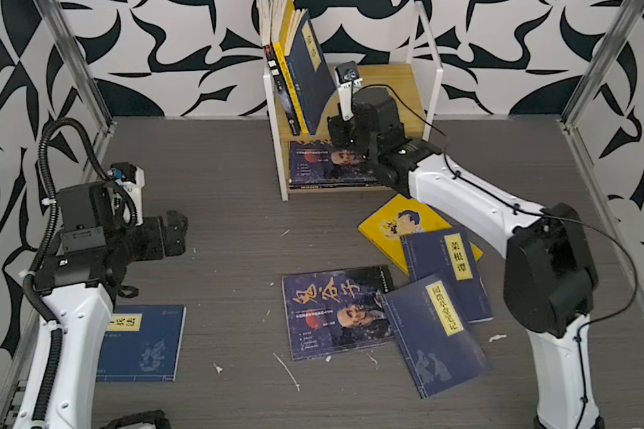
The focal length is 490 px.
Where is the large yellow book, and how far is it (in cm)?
(284, 18), 81.7 cm
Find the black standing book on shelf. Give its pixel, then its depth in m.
(266, 26), 0.799 m
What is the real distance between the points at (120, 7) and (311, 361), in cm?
81.3
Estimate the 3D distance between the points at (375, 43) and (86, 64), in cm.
67.5
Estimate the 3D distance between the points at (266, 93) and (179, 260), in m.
0.304
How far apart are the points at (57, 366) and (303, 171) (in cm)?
65.8
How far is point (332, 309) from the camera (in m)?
0.904
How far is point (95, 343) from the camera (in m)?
0.512
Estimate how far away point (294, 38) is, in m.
0.818
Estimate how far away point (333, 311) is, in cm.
90.3
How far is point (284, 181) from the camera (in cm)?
102.3
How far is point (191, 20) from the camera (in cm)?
107.3
